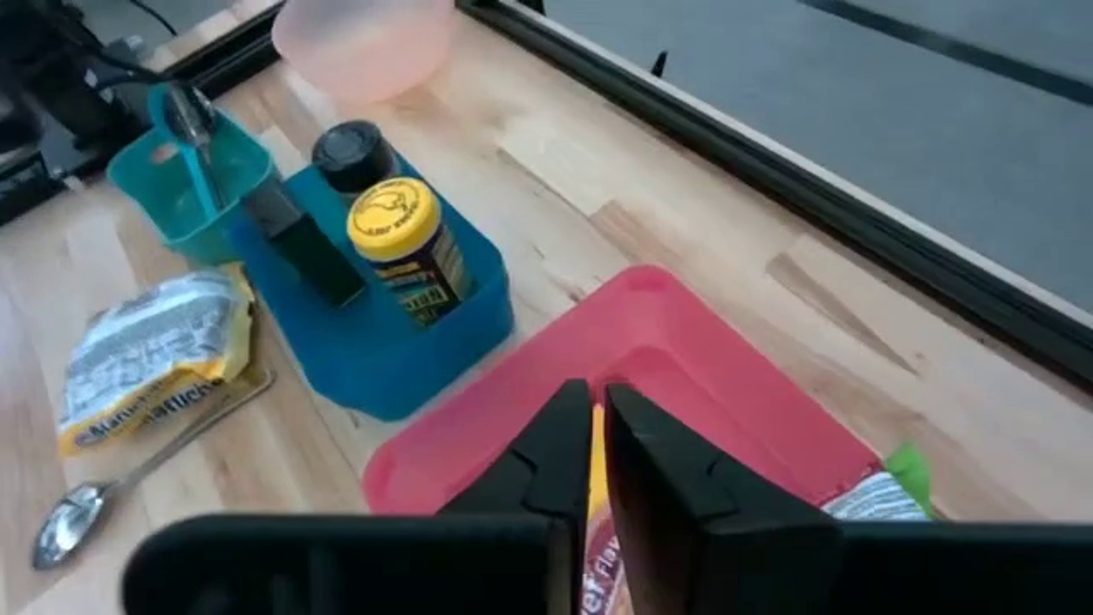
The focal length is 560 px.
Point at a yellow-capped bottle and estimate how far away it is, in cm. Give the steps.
Location: (400, 236)
Endpoints: (377, 275), (443, 223)
Size in pixels = √((443 - 377)² + (275 - 223)²) = 84 px
Real size ≈ 4.6 cm
Depth = focal length · real size / size in pixels = 560 · 4.6 / 84 = 30.7 cm
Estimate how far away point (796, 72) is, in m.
1.691
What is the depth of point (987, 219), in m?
1.290
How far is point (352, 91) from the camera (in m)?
0.519
